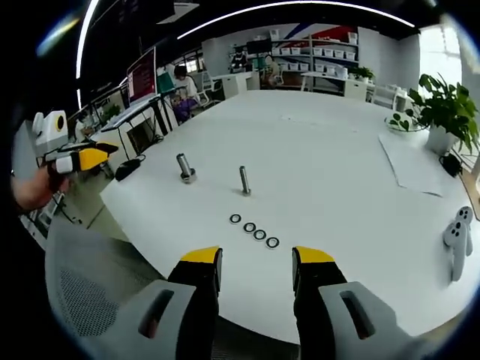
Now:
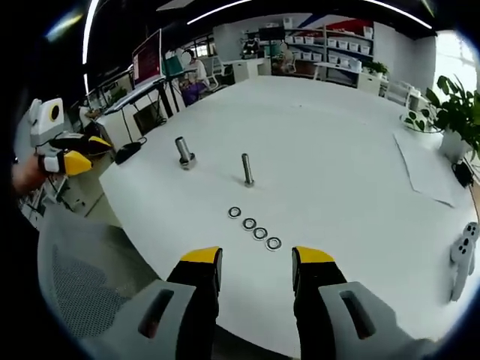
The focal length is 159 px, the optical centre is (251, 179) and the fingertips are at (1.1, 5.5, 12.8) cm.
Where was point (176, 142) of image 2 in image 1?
[177, 159]
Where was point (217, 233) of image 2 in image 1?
[220, 238]
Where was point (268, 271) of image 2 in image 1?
[268, 268]
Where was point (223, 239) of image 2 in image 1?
[224, 241]
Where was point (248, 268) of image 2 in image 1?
[251, 266]
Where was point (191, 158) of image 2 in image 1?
[192, 173]
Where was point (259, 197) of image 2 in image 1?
[258, 204]
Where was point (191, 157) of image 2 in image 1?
[192, 172]
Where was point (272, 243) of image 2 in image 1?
[271, 242]
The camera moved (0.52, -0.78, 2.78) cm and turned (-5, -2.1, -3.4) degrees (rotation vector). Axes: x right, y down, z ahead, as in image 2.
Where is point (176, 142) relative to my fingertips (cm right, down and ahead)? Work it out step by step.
In image 1: (177, 159)
Lens distortion: small
Corrected for the turn = (177, 159) rotated by (5, 2.1, 3.4) degrees = (185, 141)
Parallax in x = 185 - 176 = 9 px, too small to triangulate
Estimated depth ≈ 27.6 cm
Right of the camera ≈ -14.5 cm
Down from the camera ≈ -7.0 cm
From the fingertips = (right, down, depth) - fingertips = (-14.5, -7.0, 27.6) - (1.1, 5.5, 12.8) = (-15.6, -12.5, 14.8) cm
Between the fingers? no
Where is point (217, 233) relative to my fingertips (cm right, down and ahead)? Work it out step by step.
In image 1: (220, 238)
Lens distortion: small
Corrected for the turn = (220, 238) rotated by (5, 2.1, 3.4) degrees = (224, 221)
Parallax in y = 221 - 233 = -12 px
Pixels from centre = 221 - 179 = 42 px
Depth = (focal length * move down - pixels from centre * move ahead) / parallax = (159 * (-0.78) - 42 * 2.78) / (-12) = (-124.02 - 116.76) / (-12) = -240.78 / (-12) = 20.1 cm
Right of the camera ≈ -4.5 cm
Down from the camera ≈ 7.3 cm
From the fingertips = (right, down, depth) - fingertips = (-4.5, 7.3, 20.1) - (1.1, 5.5, 12.8) = (-5.6, 1.8, 7.3) cm
Between the fingers? no
